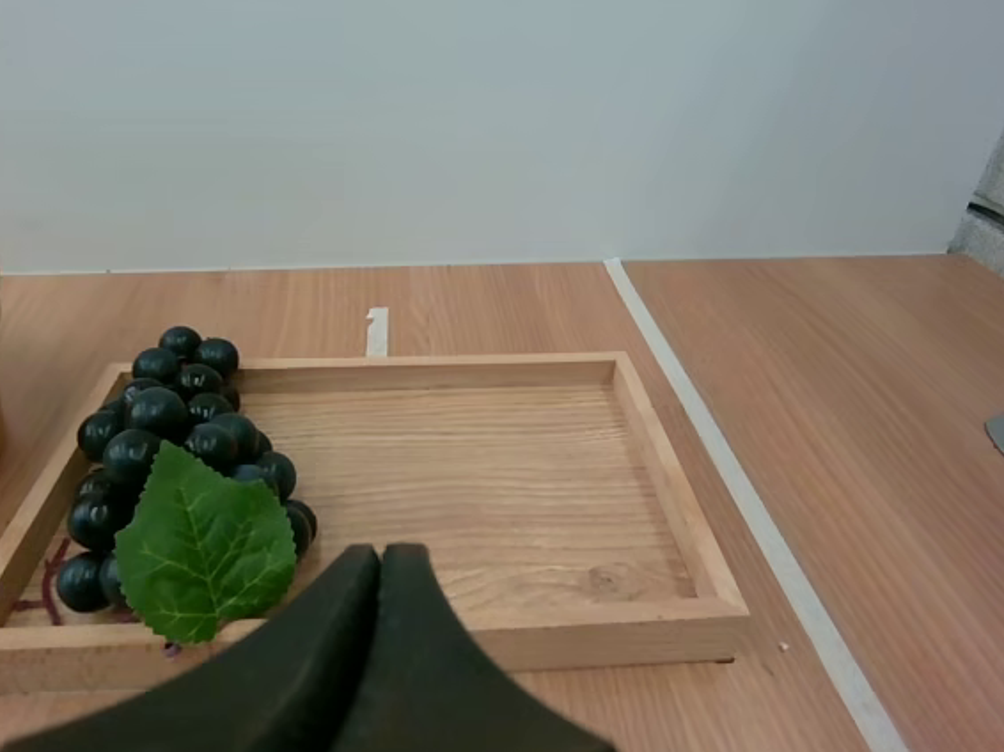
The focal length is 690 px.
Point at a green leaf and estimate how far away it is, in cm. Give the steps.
Position in the image: (206, 548)
Opposite edges: (165, 639), (241, 483)
Size in pixels = sqrt((241 - 165)^2 + (639 - 483)^2) = 174 px
Real size ≈ 5.1 cm
Depth = focal length * real size / size in pixels = 690 * 5.1 / 174 = 20.2 cm
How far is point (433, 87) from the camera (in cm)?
42.1
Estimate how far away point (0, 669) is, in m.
0.220
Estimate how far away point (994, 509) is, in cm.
30.2
